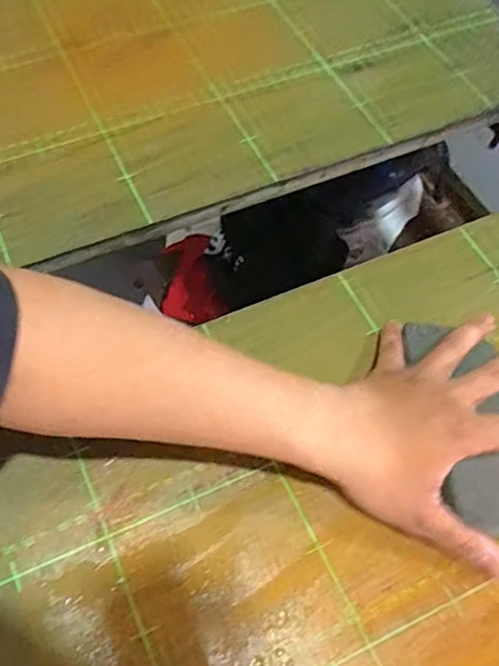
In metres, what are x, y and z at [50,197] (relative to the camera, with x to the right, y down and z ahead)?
(-0.144, -0.098, 0.413)

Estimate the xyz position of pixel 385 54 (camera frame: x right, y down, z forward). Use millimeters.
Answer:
(114, -240, 525)

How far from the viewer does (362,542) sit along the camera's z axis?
1.095ft

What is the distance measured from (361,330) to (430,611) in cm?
16.3

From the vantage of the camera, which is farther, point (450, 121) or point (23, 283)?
point (450, 121)

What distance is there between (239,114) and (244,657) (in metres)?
0.375

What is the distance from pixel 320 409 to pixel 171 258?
0.826 metres

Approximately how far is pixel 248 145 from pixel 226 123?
0.091 ft

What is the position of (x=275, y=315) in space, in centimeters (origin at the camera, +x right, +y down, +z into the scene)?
(1.5, -1.2, 39.3)

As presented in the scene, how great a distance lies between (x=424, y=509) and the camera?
12.63 inches

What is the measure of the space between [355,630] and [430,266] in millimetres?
239

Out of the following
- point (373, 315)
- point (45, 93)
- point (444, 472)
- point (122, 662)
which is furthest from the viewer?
point (45, 93)

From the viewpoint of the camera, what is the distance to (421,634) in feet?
1.037

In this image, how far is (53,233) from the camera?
0.402m

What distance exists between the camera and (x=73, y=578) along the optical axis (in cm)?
30.4

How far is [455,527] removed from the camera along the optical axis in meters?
0.324

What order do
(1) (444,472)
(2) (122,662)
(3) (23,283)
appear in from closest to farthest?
(3) (23,283)
(2) (122,662)
(1) (444,472)

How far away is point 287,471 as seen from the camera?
0.348 m

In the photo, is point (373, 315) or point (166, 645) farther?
point (373, 315)

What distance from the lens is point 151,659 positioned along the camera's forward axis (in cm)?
29.3

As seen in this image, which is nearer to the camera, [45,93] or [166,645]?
[166,645]

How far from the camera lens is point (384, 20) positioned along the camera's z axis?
55.0 cm

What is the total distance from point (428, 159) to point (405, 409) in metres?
0.820
